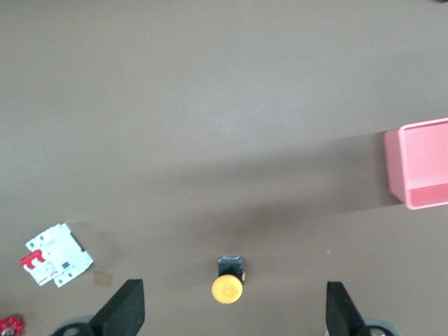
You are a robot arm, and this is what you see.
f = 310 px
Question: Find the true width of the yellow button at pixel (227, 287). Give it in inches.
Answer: 1.6 inches wide.

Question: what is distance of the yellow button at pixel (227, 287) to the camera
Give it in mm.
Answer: 408 millimetres from the camera.

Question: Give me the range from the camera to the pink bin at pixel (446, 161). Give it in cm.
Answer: Roughly 45.8 centimetres from the viewpoint.

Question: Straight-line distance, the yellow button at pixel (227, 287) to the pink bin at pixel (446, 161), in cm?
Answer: Looks like 36.5 centimetres.

